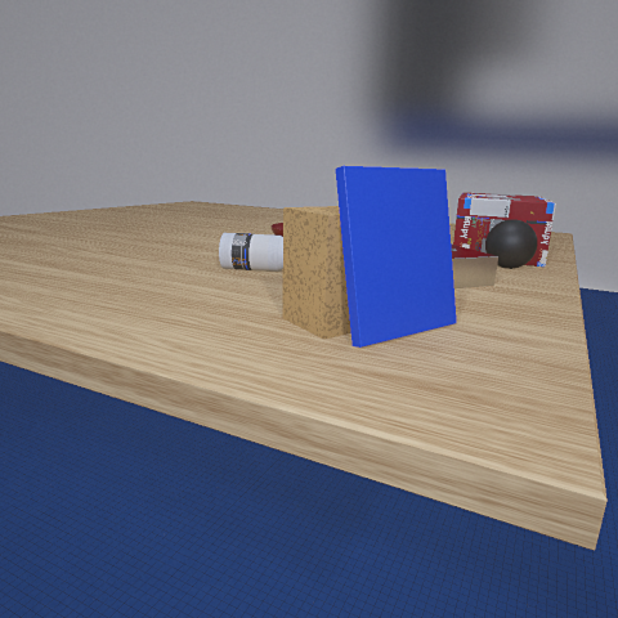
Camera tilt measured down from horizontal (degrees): 17
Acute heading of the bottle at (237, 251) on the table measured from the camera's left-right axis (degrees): 8
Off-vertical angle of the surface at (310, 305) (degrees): 0
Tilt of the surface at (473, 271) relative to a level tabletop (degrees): 90
